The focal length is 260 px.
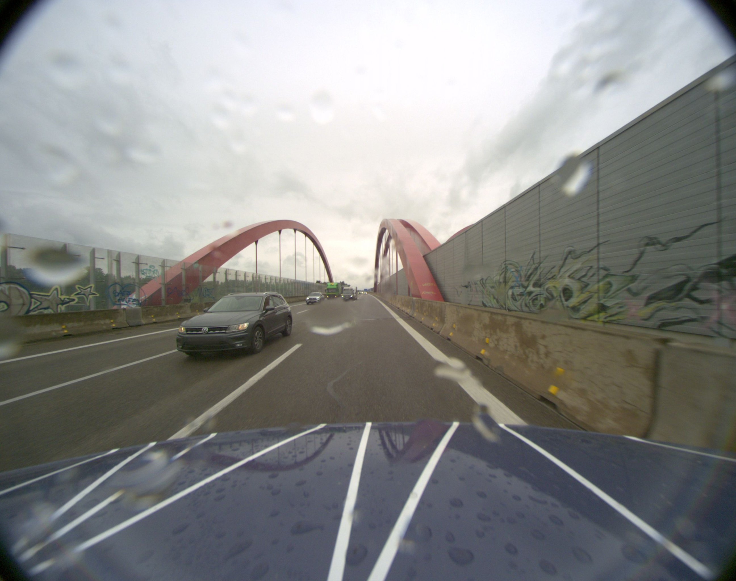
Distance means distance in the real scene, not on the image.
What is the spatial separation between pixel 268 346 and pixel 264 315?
1.35m

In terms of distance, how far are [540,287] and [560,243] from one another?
1405 millimetres

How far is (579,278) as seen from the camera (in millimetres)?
6335

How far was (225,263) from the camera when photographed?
2627 centimetres

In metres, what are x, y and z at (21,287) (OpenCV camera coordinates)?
(-13.90, -0.23, 10.31)

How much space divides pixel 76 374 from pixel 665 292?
1215 centimetres

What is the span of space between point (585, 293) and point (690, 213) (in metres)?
2.47

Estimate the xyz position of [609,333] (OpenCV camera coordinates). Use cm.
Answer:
(519, 86, 560)

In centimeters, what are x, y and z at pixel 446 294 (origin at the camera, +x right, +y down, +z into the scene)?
(522, 9, 1752)

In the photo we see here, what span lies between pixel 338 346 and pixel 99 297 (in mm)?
14162

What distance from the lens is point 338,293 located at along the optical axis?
2208 inches

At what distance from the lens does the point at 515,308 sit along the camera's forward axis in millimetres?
9143

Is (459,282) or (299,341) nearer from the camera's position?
(299,341)

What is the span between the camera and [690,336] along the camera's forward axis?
13.5ft

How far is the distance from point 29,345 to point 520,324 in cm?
1786

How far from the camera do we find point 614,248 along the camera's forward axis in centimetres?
540

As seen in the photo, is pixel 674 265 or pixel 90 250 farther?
pixel 90 250

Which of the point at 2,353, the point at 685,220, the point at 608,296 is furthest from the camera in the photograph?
the point at 2,353

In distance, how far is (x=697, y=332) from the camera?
404cm

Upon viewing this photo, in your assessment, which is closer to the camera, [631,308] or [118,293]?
[631,308]

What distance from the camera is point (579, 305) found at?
632 centimetres

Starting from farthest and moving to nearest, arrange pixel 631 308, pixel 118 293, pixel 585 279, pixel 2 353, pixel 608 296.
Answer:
pixel 118 293
pixel 2 353
pixel 585 279
pixel 608 296
pixel 631 308

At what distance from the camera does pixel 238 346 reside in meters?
6.24
